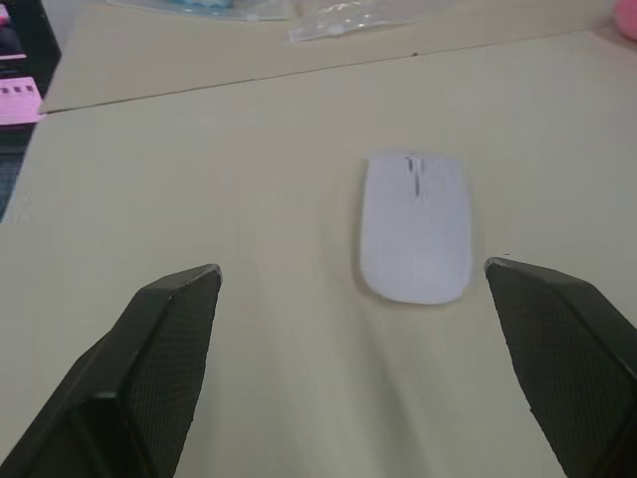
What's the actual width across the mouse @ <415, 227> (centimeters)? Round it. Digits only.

6

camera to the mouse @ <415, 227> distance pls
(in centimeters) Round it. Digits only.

20

